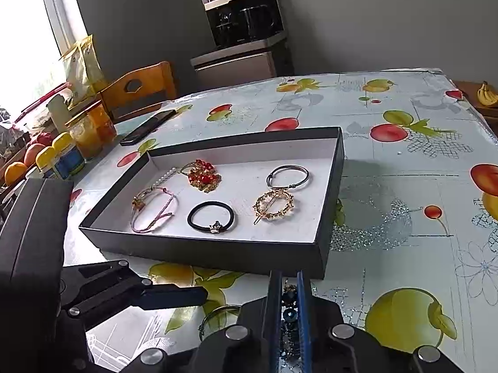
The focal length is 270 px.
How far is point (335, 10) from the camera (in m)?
1.07
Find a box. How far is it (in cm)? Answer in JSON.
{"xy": [209, 248], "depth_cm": 20.5}
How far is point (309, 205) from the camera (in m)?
0.26
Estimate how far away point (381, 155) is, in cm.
30.3
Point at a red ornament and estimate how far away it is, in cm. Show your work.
Position in the image: (201, 175)
Opposite edges: (190, 185), (214, 166)
Size in the image = √((214 − 190)² + (185 − 166)²) = 31 px
Real size ≈ 4.0 cm
Depth = focal length × real size / size in the image = 270 × 4.0 / 31 = 34.8 cm
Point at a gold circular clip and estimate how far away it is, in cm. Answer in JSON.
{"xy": [275, 204], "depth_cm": 27.1}
